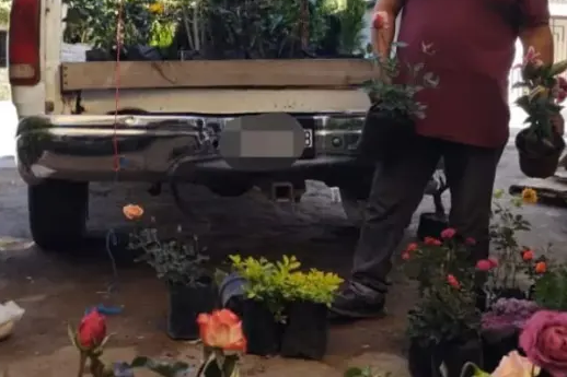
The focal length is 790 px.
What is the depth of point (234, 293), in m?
2.721
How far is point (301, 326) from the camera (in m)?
2.617
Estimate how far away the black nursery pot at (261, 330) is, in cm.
263.5
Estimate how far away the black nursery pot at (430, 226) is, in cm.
440.2
